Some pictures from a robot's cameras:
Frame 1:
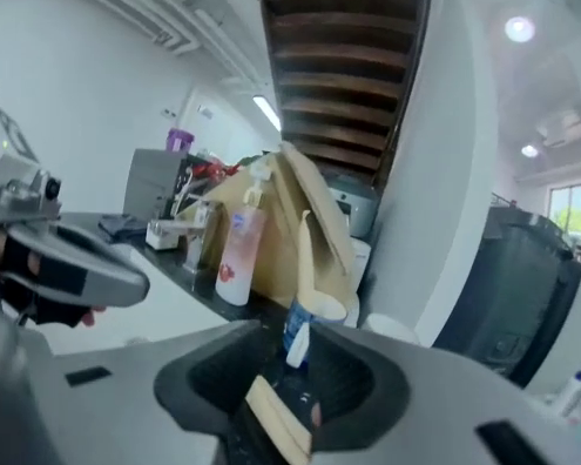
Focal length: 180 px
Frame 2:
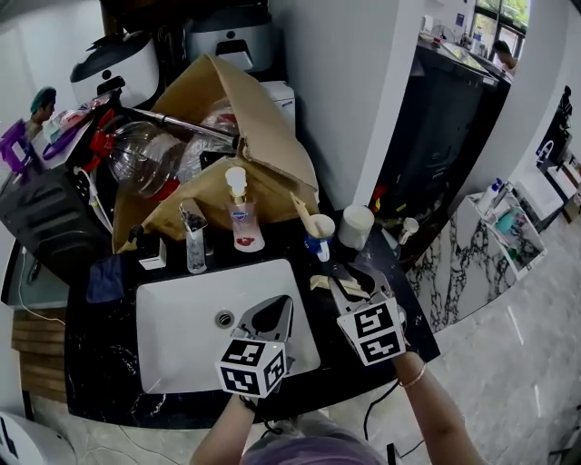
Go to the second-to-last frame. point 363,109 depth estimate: 5 ft
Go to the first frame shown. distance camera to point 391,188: 6 ft
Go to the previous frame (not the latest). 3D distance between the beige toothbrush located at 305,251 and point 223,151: 10 ft
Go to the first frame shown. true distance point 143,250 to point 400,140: 8 ft
